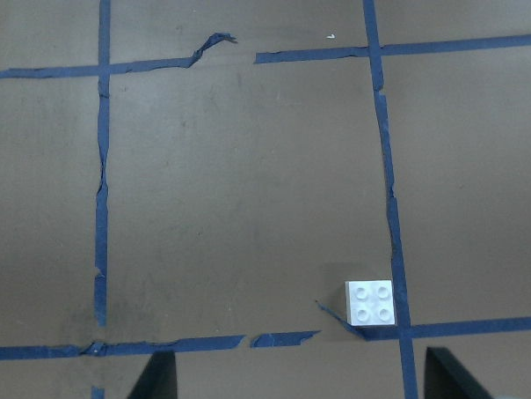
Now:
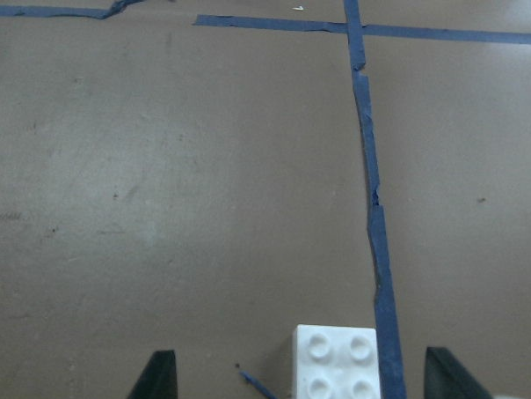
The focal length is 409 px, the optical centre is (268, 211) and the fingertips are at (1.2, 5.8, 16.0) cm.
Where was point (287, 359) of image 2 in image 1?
[342, 296]
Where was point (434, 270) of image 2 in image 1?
[428, 238]
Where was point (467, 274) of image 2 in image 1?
[449, 239]
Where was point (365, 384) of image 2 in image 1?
[386, 310]
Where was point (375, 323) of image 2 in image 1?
[391, 272]
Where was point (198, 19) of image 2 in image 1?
[257, 58]
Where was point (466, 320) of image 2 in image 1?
[447, 267]
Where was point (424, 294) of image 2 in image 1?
[421, 253]
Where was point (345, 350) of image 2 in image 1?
[375, 294]
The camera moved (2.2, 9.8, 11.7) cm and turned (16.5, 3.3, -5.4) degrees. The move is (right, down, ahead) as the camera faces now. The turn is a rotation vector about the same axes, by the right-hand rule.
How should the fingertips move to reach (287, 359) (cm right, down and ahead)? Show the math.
In image 1: (342, 296)
Lens distortion: small
Corrected for the turn = (342, 296) rotated by (-16.5, -3.3, 5.4) degrees = (310, 436)
Shift in y = 436 - 359 = 77 px
Pixels from centre = 436 - 211 = 225 px
Depth = (focal length * move down - pixels from centre * move ahead) / shift = (409 * 9.8 - 225 * 11.7) / 77 = (4008.2 - 2632.5) / 77 = 1375.7 / 77 = 17.9 cm
Right of the camera = (x - centre x) * depth / focal length = (287 - 268) * 17.9 / 409 = 0.8 cm
Down from the camera = (y - centre y) * depth / focal length = (359 - 211) * 17.9 / 409 = 6.5 cm
Offset = (right, down, depth) - fingertips = (0.8, 6.5, 17.9) - (1.2, 5.8, 16.0) = (-0.4, 0.7, 1.9) cm
Would the fingertips close on that exact spot? no
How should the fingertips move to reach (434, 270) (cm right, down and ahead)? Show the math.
In image 1: (428, 238)
Lens distortion: small
Corrected for the turn = (428, 238) rotated by (-16.5, -3.3, 5.4) degrees = (402, 375)
Shift in y = 375 - 270 = 105 px
Pixels from centre = 375 - 211 = 164 px
Depth = (focal length * move down - pixels from centre * move ahead) / shift = (409 * 9.8 - 164 * 11.7) / 105 = (4008.2 - 1918.8) / 105 = 2089.4 / 105 = 19.9 cm
Right of the camera = (x - centre x) * depth / focal length = (434 - 268) * 19.9 / 409 = 8.1 cm
Down from the camera = (y - centre y) * depth / focal length = (270 - 211) * 19.9 / 409 = 2.9 cm
Offset = (right, down, depth) - fingertips = (8.1, 2.9, 19.9) - (1.2, 5.8, 16.0) = (6.9, -2.9, 3.9) cm
Would the fingertips close on that exact spot? no
